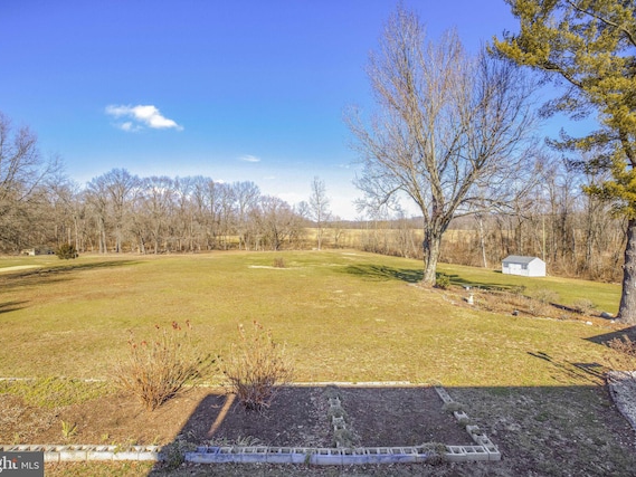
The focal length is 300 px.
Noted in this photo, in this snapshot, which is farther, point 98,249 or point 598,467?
point 98,249

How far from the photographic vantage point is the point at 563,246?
31434 millimetres

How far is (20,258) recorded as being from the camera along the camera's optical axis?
32744 mm

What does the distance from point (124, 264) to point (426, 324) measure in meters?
27.1

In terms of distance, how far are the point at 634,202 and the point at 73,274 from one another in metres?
26.6

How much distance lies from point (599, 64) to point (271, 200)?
50.7 meters

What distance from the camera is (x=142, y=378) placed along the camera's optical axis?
3900mm

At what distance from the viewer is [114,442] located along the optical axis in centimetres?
322

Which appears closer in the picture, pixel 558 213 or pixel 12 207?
pixel 12 207

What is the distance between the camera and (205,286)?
14.9m

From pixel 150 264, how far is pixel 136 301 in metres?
17.4

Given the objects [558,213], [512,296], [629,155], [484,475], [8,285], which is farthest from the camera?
[558,213]

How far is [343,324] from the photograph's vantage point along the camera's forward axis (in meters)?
8.38

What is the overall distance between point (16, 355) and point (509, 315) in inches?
489

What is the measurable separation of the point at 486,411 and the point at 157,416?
166 inches

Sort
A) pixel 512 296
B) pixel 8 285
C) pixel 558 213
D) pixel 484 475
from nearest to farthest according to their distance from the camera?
1. pixel 484 475
2. pixel 512 296
3. pixel 8 285
4. pixel 558 213

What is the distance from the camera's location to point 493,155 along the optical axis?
12.1 m

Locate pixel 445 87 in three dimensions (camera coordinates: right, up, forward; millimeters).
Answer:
(5515, 6518, 12886)

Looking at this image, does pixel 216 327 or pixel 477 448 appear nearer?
pixel 477 448

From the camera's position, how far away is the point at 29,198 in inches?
726

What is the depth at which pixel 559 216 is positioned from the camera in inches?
1247

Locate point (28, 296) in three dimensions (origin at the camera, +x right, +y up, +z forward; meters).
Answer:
(-11.67, -2.35, 12.39)

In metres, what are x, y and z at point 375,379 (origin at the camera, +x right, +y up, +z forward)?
(0.94, -2.32, 4.93)
